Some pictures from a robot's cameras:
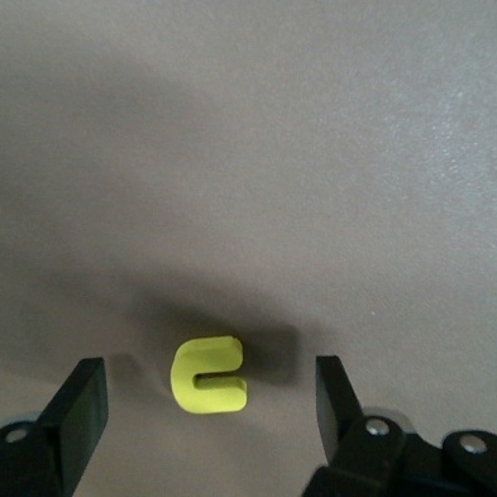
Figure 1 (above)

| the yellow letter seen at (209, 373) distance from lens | 6.5 in |
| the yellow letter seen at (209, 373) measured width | 0.9 in |
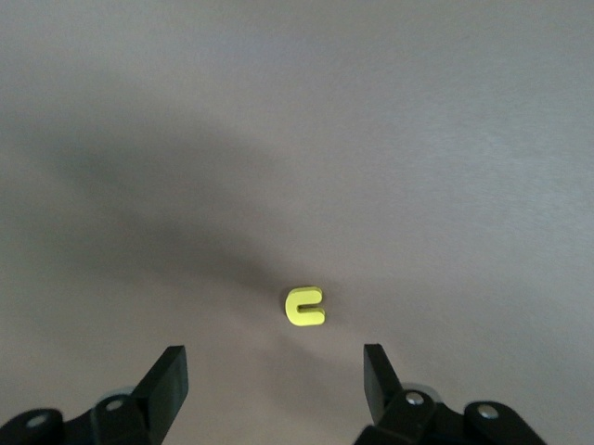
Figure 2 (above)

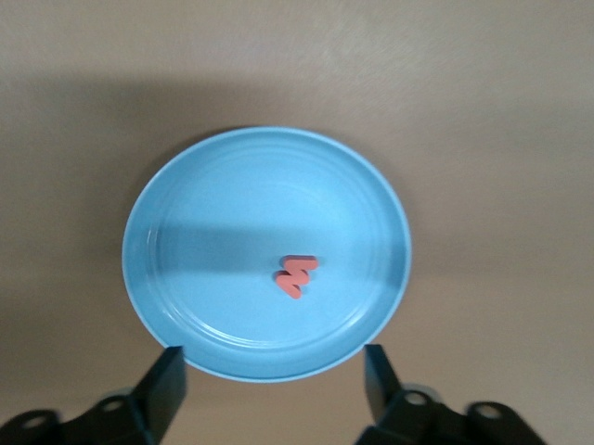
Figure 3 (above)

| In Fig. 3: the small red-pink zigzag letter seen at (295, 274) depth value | 10.4 in |
